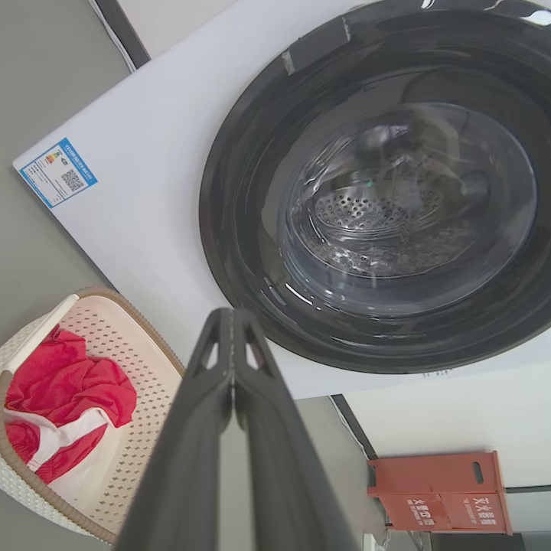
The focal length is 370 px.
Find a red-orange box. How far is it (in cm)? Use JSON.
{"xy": [440, 492], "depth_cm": 137.9}
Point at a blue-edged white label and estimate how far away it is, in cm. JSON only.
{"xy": [59, 177], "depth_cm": 52.7}
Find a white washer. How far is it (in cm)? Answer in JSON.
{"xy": [113, 171], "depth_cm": 49.9}
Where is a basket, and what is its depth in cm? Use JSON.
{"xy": [96, 314], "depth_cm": 49.5}
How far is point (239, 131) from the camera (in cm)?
39.9
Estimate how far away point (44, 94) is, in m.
0.656
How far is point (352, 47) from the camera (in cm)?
32.6
